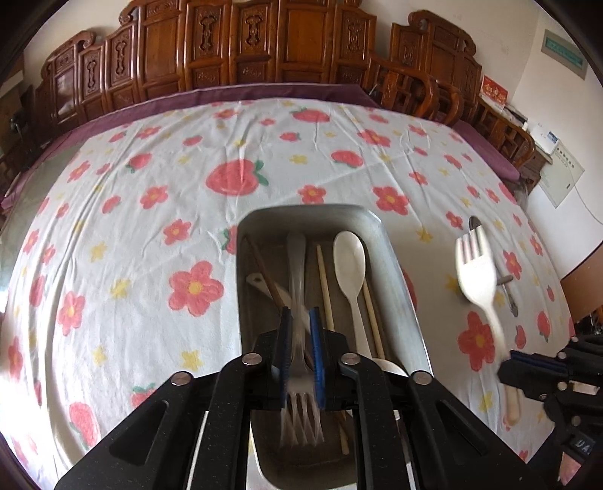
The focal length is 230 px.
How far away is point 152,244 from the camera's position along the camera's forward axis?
0.217m

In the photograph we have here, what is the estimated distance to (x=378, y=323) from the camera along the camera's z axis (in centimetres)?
19.4

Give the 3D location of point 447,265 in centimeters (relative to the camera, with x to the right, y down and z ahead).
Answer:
(17.8, 1.1, 24.2)

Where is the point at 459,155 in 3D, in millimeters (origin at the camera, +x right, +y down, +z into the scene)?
(390, -248, 431)

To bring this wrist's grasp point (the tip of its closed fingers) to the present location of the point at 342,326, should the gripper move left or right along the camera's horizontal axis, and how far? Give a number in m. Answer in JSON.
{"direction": "right", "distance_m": 0.036}

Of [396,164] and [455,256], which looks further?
[396,164]

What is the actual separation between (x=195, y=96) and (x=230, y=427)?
108.3 cm

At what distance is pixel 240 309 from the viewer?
5.84 inches

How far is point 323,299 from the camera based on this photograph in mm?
202

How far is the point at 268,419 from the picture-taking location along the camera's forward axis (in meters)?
0.141

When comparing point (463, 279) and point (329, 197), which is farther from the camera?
point (329, 197)

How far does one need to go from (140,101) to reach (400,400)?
139.4 cm

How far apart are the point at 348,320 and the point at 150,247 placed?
21.8cm

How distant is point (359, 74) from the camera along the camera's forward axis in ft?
2.869

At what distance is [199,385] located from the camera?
0.067m

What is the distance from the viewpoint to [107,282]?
0.609ft

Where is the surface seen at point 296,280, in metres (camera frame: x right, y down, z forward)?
(-0.004, 0.021, 0.207)

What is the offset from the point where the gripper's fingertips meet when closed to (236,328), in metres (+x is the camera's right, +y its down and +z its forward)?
(-0.054, 0.025, 0.053)

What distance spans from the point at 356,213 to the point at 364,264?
0.048 meters

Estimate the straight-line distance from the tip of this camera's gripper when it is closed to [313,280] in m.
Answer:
0.083

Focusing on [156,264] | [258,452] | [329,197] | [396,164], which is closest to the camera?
[258,452]

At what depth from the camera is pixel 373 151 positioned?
1.167 ft

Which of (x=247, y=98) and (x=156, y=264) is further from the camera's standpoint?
(x=247, y=98)

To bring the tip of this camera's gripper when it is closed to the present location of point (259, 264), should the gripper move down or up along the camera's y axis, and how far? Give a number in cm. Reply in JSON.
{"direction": "up", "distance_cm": 2.7}

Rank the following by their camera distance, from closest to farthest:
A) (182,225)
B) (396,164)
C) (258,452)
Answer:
(258,452)
(182,225)
(396,164)

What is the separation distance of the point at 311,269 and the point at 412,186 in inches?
8.79

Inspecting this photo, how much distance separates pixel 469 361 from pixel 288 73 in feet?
3.977
